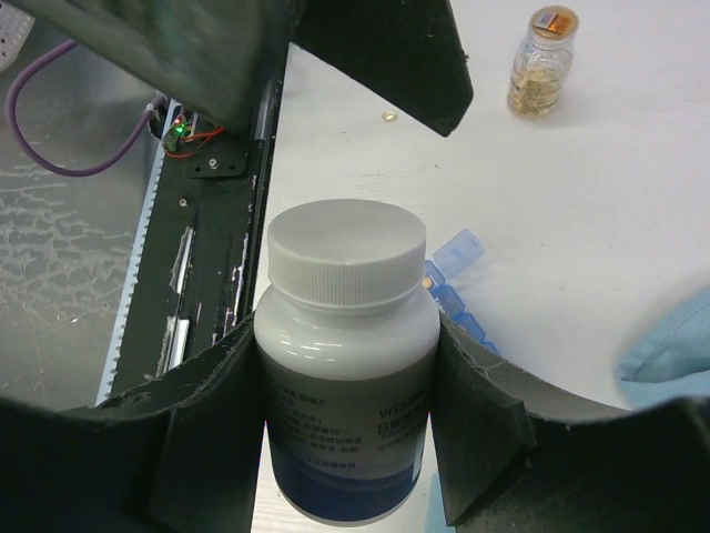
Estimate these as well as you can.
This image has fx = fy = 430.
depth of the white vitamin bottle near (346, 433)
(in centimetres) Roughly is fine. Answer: That's 10 centimetres.
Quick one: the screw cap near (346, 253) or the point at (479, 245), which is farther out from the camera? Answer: My answer is the point at (479, 245).
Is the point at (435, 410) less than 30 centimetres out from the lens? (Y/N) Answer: Y
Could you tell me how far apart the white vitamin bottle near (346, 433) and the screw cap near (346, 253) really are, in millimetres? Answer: roughly 43 millimetres
